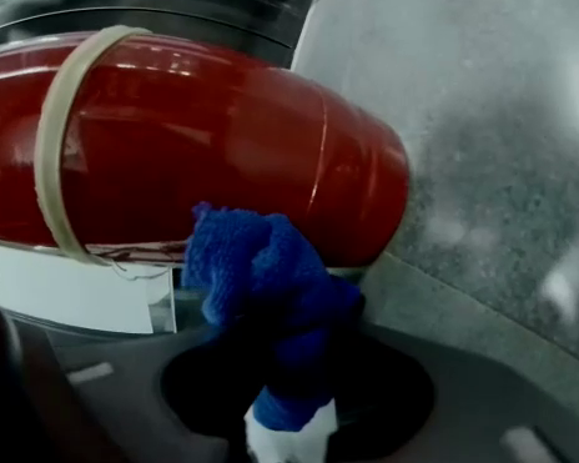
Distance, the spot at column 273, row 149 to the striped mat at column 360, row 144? striped mat not found
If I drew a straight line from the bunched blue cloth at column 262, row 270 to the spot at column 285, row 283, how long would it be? 1.1 cm
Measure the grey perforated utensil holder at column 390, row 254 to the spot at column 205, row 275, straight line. can't see any grey perforated utensil holder
